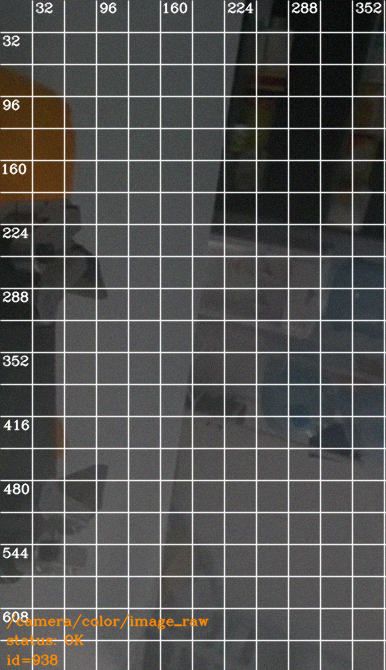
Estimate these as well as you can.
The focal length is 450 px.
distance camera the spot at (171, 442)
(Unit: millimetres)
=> 706
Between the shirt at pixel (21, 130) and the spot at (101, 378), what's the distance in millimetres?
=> 264
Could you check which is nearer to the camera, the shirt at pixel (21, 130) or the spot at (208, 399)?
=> shirt at pixel (21, 130)
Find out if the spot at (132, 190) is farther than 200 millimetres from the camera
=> yes
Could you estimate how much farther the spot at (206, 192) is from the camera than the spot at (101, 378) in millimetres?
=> 138
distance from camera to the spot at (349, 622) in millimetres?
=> 2188
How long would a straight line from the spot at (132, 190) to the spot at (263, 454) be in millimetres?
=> 1920
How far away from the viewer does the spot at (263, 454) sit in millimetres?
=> 2160
